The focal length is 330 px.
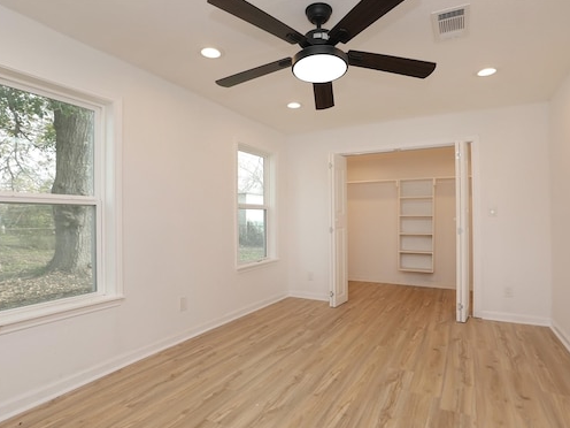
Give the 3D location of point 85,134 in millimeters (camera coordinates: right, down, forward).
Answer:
(-1576, -633, 2640)

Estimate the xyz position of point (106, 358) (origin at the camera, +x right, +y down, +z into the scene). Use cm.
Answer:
(-138, 112, 257)

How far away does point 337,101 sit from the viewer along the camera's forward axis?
3616 mm

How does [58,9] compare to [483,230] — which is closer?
[58,9]

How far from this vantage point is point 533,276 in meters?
3.59

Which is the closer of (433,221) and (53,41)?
(53,41)

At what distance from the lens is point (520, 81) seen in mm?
3019

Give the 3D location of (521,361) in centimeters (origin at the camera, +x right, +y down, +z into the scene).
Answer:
(197, 123, 264)

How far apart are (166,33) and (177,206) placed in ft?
4.91

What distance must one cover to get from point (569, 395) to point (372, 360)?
1.32 m

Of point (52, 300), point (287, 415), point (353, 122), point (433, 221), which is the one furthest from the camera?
point (433, 221)

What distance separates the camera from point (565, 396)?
2110mm

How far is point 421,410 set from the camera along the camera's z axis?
2.02 m

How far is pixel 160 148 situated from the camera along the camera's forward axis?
3064 mm

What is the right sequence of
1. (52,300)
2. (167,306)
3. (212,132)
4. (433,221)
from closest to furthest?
1. (52,300)
2. (167,306)
3. (212,132)
4. (433,221)

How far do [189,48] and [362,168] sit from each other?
426 cm

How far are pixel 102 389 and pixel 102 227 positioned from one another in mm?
1191

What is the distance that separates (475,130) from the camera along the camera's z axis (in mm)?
3865

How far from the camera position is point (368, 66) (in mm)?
2053

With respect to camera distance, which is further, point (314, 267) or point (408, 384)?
point (314, 267)

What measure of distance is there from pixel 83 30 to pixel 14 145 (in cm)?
92

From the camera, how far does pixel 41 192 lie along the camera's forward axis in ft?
7.68

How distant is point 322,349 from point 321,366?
1.17 ft
